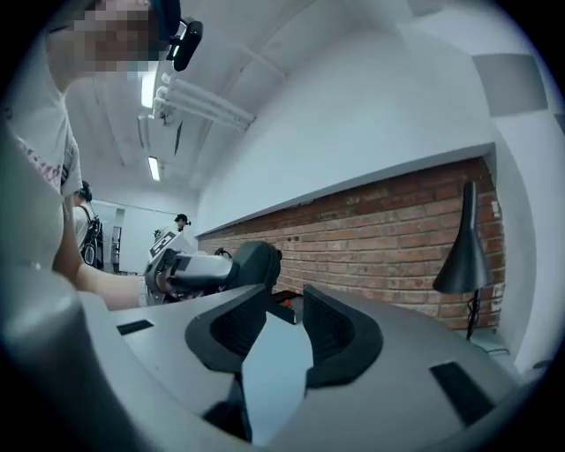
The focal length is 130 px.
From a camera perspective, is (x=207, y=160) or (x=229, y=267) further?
(x=207, y=160)

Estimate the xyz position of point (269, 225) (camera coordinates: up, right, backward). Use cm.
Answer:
(-3.2, -11.2, -115.2)

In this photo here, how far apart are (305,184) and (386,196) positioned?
41.2cm

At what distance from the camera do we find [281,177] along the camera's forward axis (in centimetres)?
90.7

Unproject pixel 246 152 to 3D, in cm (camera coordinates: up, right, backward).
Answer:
(85.8, -44.1, -150.6)

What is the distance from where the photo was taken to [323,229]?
0.75 meters

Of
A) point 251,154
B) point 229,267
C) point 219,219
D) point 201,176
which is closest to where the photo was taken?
point 229,267

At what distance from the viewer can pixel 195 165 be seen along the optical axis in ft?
10.10

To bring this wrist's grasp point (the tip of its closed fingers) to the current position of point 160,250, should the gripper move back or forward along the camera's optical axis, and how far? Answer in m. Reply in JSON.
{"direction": "forward", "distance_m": 0.046}

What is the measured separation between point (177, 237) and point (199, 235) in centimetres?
403.4

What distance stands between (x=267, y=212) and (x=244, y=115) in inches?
60.20

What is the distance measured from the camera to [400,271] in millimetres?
432

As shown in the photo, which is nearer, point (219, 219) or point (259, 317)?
point (259, 317)

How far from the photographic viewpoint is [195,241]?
4.11 metres

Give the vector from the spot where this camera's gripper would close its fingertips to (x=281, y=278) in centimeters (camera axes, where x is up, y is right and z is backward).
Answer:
(-37.3, -0.4, -85.0)

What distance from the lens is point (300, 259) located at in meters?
0.85

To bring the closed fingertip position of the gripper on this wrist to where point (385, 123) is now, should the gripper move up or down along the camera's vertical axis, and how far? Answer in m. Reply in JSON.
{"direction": "up", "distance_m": 0.483}

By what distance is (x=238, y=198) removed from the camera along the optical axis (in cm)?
143.3

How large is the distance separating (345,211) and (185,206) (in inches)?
205.31

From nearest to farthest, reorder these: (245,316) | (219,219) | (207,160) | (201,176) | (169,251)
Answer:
(245,316), (169,251), (219,219), (207,160), (201,176)

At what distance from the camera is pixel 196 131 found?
2.04 meters

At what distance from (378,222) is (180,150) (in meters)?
3.82

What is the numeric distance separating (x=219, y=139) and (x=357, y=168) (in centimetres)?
278.6

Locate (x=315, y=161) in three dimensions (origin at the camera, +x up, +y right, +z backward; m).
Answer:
(0.332, 0.182, -0.691)

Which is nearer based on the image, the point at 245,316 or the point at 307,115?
the point at 245,316

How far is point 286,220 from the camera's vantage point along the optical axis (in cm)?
100.5

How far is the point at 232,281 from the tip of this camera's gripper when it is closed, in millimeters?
43
